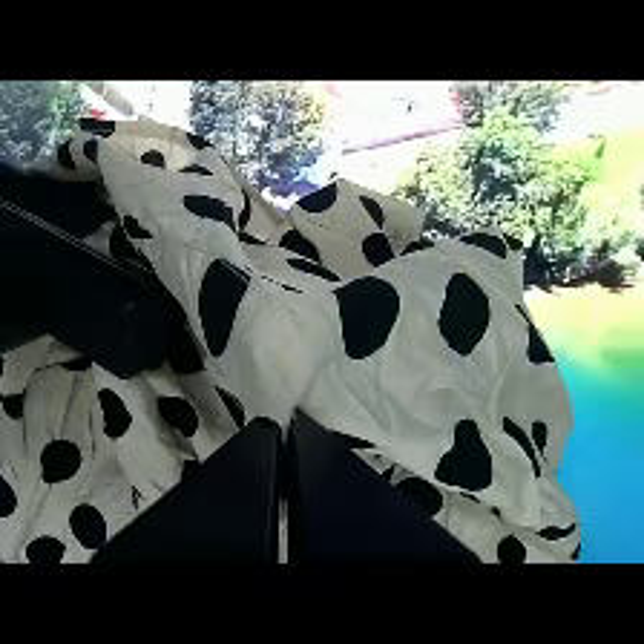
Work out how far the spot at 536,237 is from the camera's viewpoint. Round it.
14 in
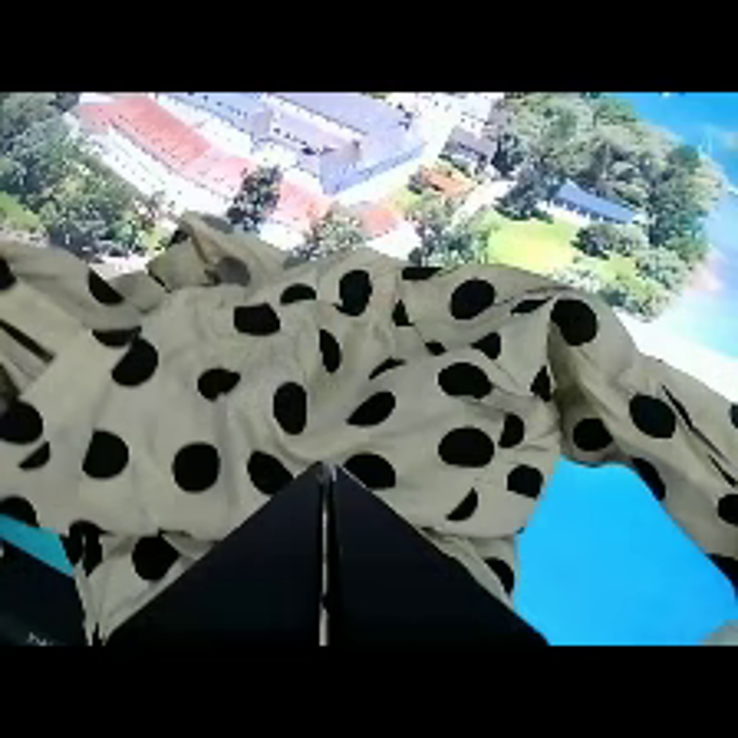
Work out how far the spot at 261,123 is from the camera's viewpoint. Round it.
17 in
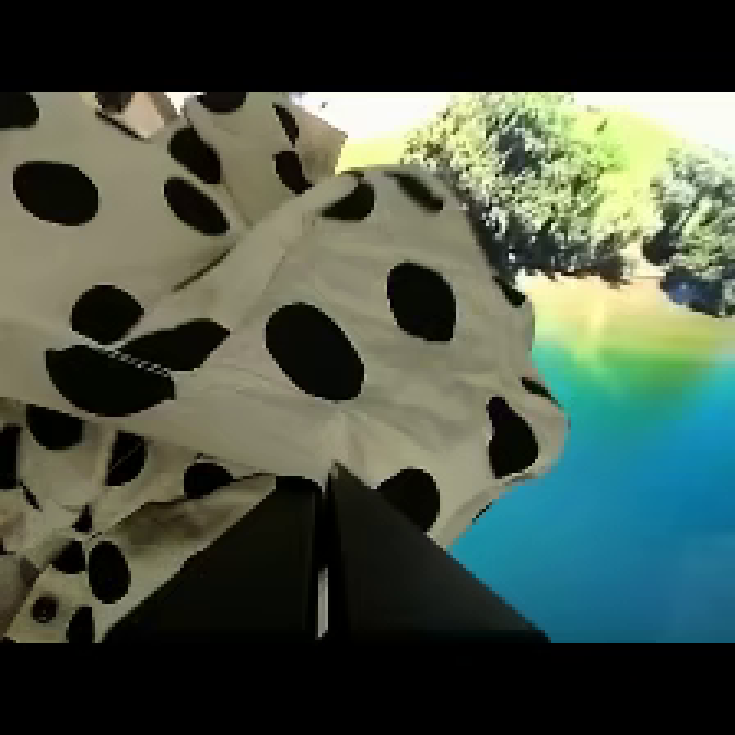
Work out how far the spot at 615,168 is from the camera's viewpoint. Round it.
13 in
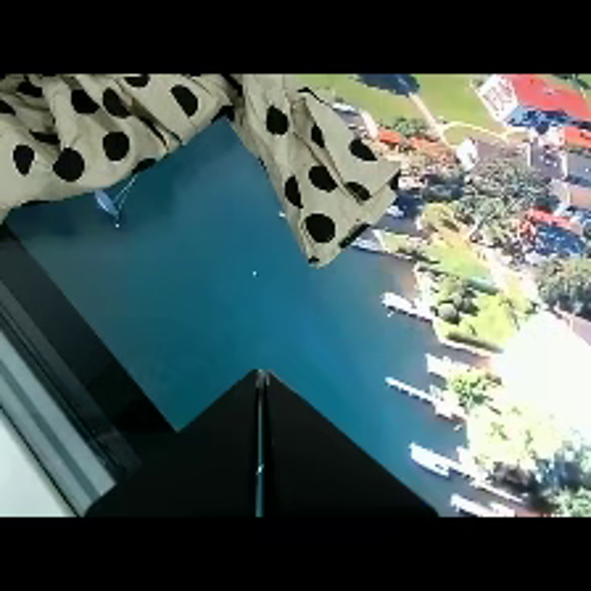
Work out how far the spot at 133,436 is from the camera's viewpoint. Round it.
19 in
